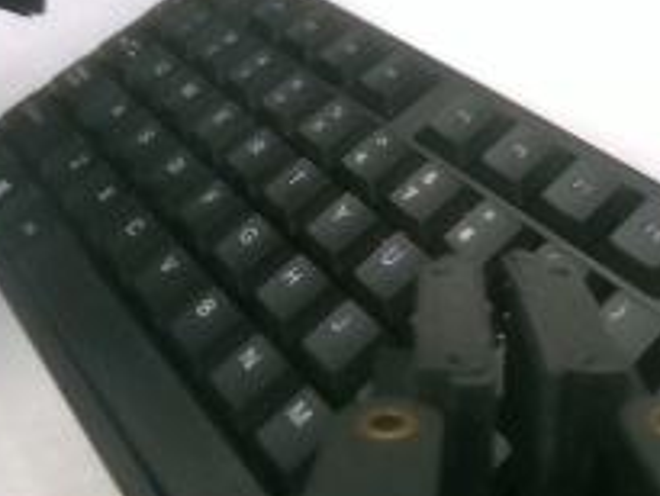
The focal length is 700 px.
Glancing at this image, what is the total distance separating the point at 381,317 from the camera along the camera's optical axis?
0.499 feet

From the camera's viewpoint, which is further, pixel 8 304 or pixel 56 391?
pixel 8 304

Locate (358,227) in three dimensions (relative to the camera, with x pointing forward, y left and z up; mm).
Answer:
(163, -7, 5)

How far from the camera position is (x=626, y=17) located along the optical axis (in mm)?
209

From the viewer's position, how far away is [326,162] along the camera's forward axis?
0.183 m

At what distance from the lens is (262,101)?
0.201 metres

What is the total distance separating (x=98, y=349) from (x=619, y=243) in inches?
4.75

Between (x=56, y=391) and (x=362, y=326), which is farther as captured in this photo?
(x=56, y=391)

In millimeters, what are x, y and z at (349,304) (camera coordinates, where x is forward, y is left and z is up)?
(152, -5, -12)

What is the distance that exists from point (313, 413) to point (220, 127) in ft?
0.308

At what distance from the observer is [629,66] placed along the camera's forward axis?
0.646 feet

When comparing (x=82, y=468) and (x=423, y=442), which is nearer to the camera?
(x=423, y=442)

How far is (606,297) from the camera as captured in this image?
0.440 feet

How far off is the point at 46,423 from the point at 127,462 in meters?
0.042

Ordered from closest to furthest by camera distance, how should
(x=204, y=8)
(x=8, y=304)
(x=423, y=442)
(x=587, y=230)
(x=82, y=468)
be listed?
(x=423, y=442) → (x=587, y=230) → (x=82, y=468) → (x=8, y=304) → (x=204, y=8)

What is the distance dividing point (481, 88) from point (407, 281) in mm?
62

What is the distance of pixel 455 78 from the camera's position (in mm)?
186

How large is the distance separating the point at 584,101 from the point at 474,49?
0.043m

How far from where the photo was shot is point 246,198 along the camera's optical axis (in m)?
0.188

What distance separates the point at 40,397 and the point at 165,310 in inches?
1.90

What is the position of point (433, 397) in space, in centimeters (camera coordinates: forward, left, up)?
(7.1, -1.1, -1.5)

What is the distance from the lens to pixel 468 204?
0.529 ft

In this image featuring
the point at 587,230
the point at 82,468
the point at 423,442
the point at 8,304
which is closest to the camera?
the point at 423,442
